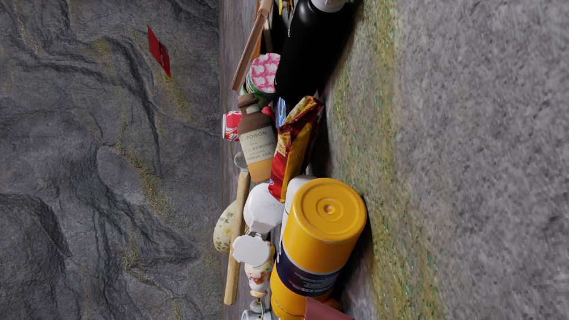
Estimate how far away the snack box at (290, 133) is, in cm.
84.8
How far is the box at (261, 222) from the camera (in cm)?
93.8
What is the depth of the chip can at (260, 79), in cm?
100.4
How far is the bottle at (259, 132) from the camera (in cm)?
92.6
